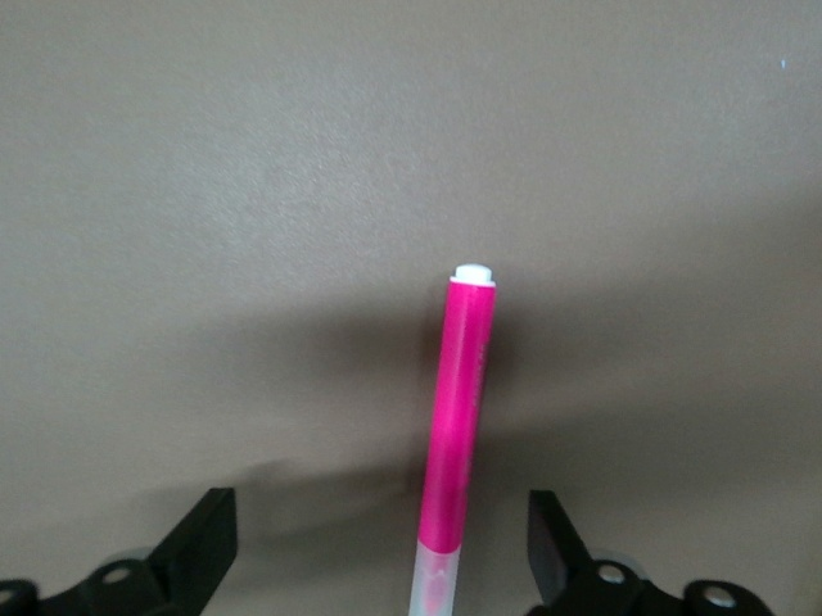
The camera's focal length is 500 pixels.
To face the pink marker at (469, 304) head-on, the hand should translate 3 centimeters to the right and 7 centimeters up.
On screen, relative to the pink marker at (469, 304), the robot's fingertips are lower.
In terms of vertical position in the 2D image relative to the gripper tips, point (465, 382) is further up.
